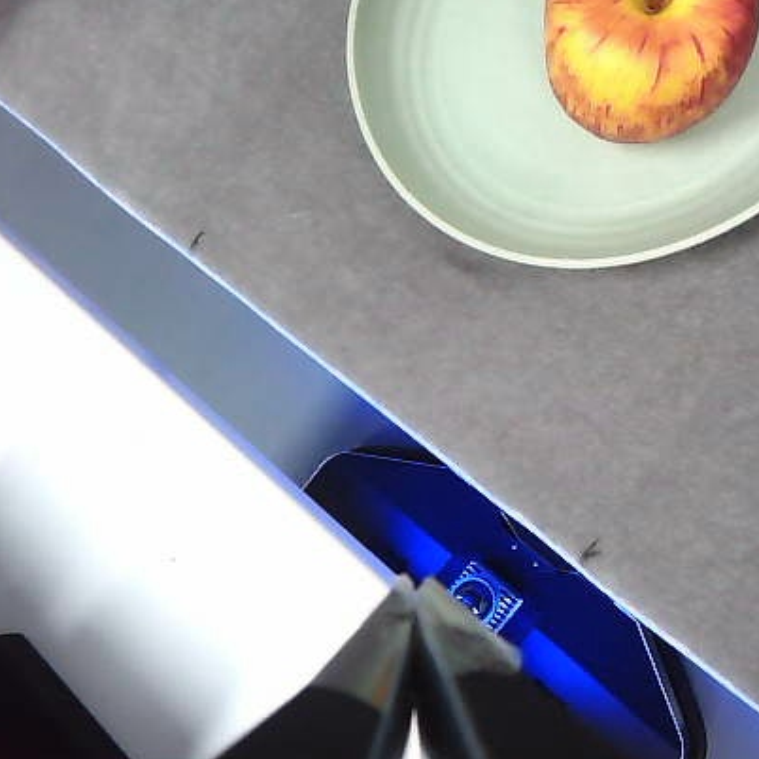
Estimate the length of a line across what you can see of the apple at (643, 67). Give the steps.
Actual span ≈ 6.1 cm
Edges: (548, 67), (744, 67)
Span in the image = 744 - 548 = 196 px
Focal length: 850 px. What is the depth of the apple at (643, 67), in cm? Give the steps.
Depth = focal length × actual span / span in the image = 850 × 6.1 / 196 = 26.5 cm
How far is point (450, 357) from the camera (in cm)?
33.6
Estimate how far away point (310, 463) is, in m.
1.157
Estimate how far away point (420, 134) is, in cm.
34.4
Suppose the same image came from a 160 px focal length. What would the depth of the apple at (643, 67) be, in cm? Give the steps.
Depth = focal length × actual span / span in the image = 160 × 6.1 / 196 = 5.0 cm
